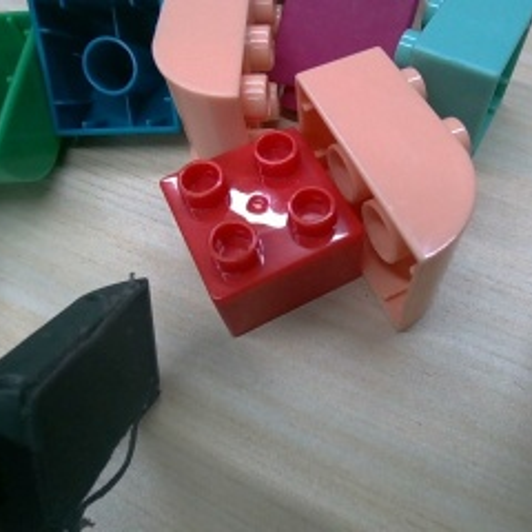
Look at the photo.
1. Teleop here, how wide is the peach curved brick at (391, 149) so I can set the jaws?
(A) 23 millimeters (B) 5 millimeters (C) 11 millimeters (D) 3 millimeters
(A)
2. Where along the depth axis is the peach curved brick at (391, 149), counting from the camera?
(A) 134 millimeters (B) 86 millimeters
(B)
